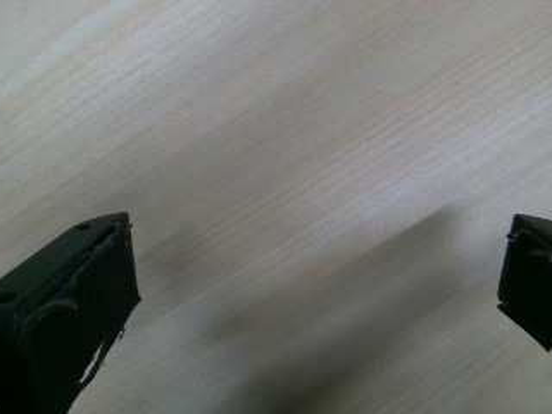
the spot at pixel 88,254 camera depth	0.071 metres.
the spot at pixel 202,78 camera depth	0.107 metres.
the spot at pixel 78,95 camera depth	0.108 metres.
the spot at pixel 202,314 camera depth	0.111 metres.
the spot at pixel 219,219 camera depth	0.110 metres.
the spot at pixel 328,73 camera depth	0.107 metres.
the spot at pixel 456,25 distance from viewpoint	0.106 metres.
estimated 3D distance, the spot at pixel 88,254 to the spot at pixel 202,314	0.048 metres.
